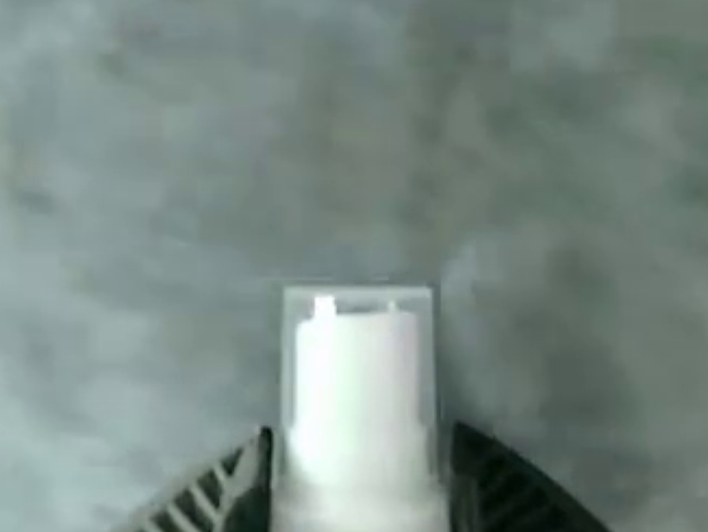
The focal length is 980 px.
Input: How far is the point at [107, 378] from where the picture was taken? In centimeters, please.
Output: 12.9 centimeters.
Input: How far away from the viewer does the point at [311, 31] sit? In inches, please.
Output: About 4.6 inches from the camera.
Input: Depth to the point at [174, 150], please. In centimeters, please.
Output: Roughly 12.2 centimeters.
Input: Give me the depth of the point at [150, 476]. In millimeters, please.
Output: Looks like 131 millimeters.
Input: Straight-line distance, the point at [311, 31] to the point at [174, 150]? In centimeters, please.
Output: Straight line: 2.2 centimeters.
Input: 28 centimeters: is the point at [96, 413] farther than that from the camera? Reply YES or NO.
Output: NO.
